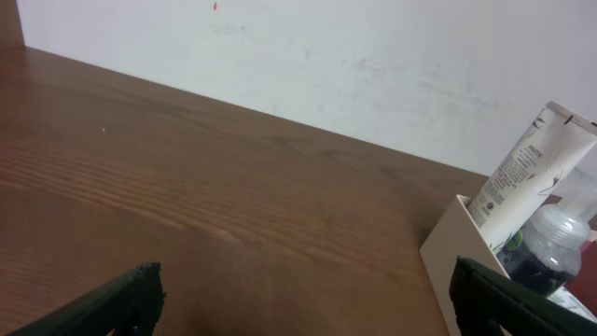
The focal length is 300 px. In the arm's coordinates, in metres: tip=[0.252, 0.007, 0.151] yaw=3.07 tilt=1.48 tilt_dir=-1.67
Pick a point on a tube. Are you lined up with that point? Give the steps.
Tube: at (558, 139)
Going straight down, the gripper lands: below the picture
Gap right in the picture ≈ 0.233 m
Gap up in the picture ≈ 0.180 m
Picture right, in the arm's axes = (cos(yaw), sin(yaw)) = (cos(3.07), sin(3.07)) = (-0.997, 0.072)
Picture up, in the arm's axes = (-sin(yaw), cos(yaw)) = (-0.072, -0.997)
Move = gap right · picture right + gap up · picture up = 0.233 · (-0.997, 0.072) + 0.180 · (-0.072, -0.997) = (-0.245, -0.163) m
Goal = tip + move = (0.252, 0.007) + (-0.245, -0.163) = (0.007, -0.156) m
Distance to move = √((-0.245)² + (-0.163)²) = 0.294 m
Lined up (within 0.02 m)? 0.294 ≥ 0.02, so no
